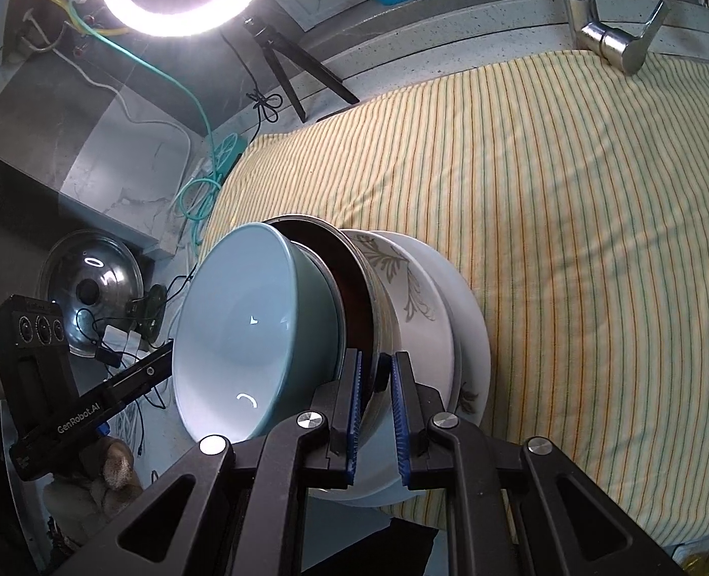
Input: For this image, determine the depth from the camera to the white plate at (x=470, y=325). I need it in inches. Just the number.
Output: 6.7
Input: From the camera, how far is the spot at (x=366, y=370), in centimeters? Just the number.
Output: 11.9
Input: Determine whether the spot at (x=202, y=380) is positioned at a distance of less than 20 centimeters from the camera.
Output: yes
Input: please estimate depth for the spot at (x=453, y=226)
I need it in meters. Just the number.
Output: 0.225
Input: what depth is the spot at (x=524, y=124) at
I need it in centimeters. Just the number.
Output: 21.0
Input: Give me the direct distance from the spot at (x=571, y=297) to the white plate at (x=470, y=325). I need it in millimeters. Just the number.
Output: 71
